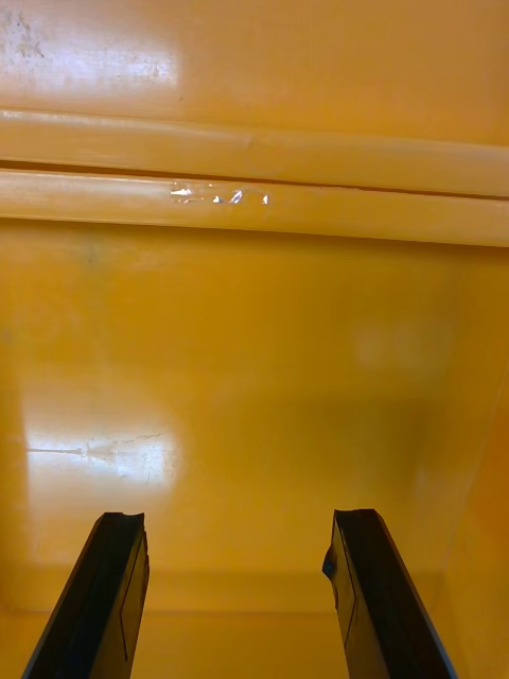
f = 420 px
Give me the depth of the spot at (113, 313). Measure in centimetres.
Approximately 21.2 cm.
How far does the spot at (221, 263) lie from the point of view of this shot? Measure in centimetres.
Approximately 20.5 cm.
Range to the spot at (287, 561)? Measure in centimetres.
Approximately 27.5 cm.
